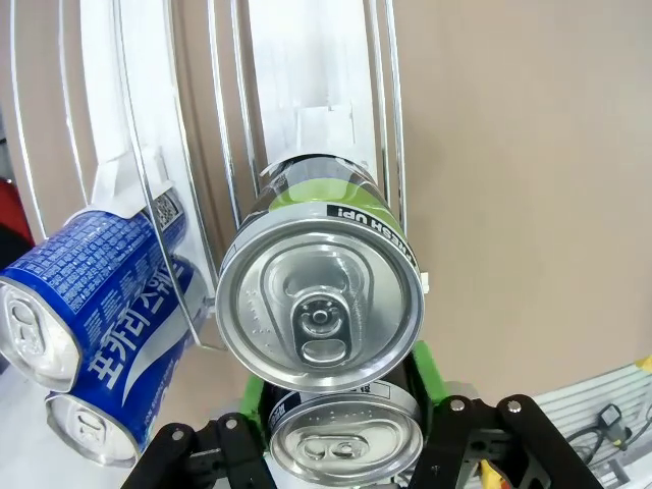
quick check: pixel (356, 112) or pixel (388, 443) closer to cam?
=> Pixel (388, 443) is closer to the camera.
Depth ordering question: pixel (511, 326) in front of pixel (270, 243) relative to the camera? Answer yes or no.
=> no
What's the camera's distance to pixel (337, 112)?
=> I'd say 0.200 m.
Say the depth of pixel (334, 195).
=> 0.096 m.
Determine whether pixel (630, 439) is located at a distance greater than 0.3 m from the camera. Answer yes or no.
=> yes
